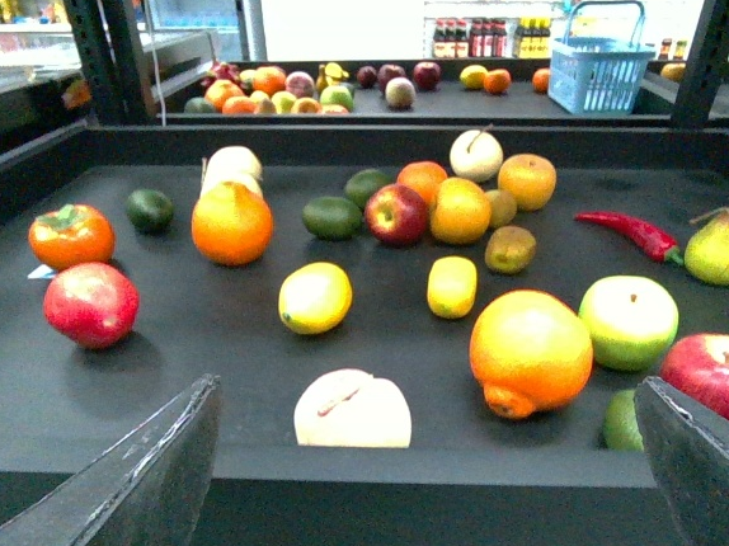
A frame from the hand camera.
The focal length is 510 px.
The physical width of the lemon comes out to 7.4 cm.
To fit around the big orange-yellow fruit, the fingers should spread 9.6 cm.
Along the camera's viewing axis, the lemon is 49.3 cm out.
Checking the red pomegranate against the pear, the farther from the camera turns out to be the pear.
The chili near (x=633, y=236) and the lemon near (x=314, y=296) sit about 45.6 cm from each other.
